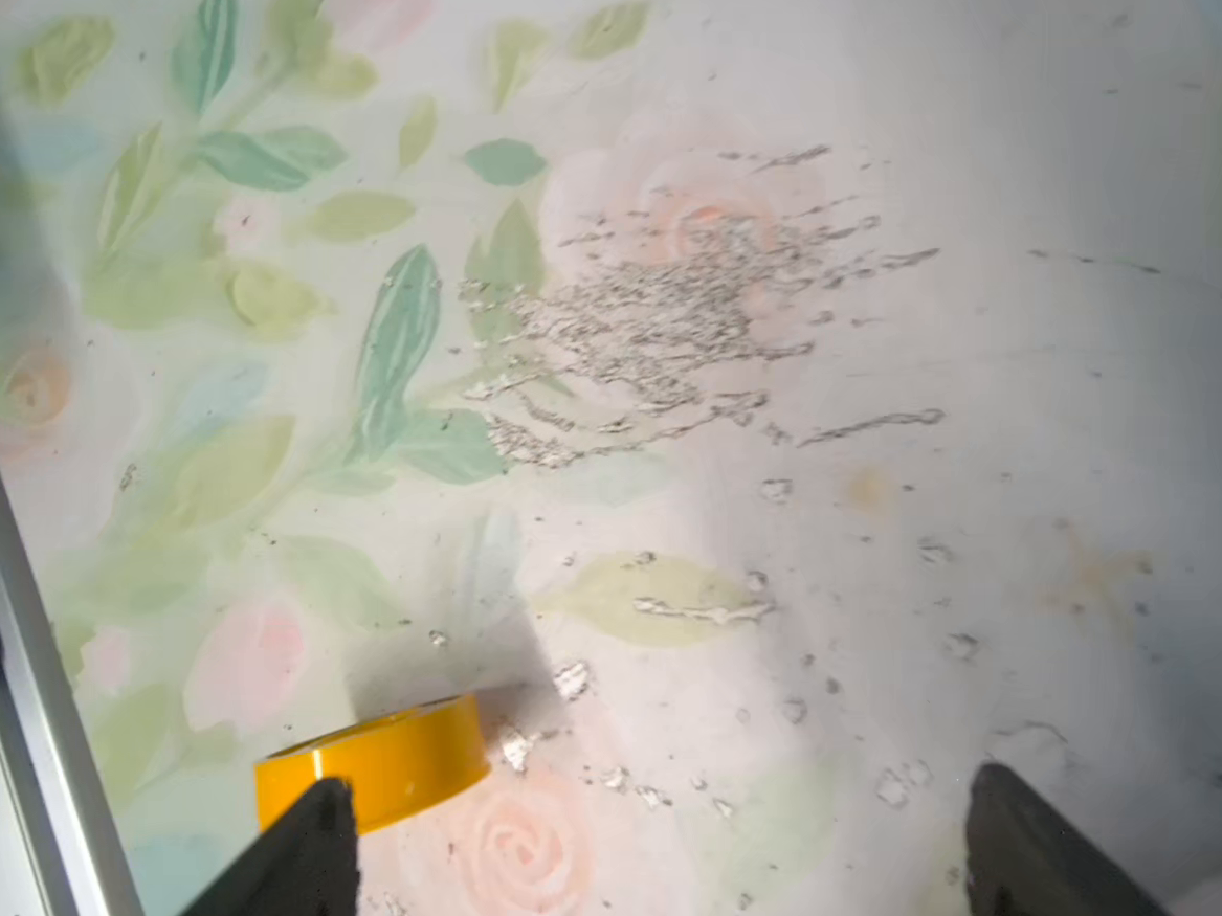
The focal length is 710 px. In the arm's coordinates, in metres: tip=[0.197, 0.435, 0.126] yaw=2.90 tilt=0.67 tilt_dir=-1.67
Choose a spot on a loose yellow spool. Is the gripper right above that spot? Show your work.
Loose yellow spool: at (390, 757)
Going straight down, the gripper lands at: (688, 665)
Offset right in the image ≈ -0.067 m
Offset up in the image ≈ -0.015 m
Image right, in the arm's axes = (cos(yaw), sin(yaw)) = (cos(2.90), sin(2.90)) = (-0.971, 0.239)
Image up, in the arm's axes = (-sin(yaw), cos(yaw)) = (-0.239, -0.971)
Move = offset right · image right + offset up · image up = -0.067 · (-0.971, 0.239) + (-0.015) · (-0.239, -0.971) = (0.069, -0.001) m
Goal = tip + move = (0.197, 0.435) + (0.069, -0.001) = (0.266, 0.434) m
Length of the move = √(0.069² + (-0.001)²) = 0.069 m
Lined up (within 0.02 m)? 0.069 ≥ 0.02, so no
